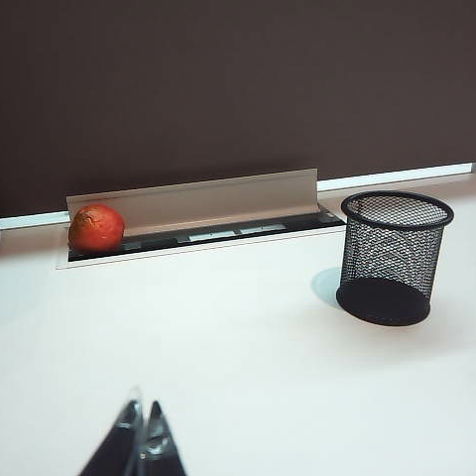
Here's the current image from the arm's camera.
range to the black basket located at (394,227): 37 cm.
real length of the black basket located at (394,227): 13 cm.
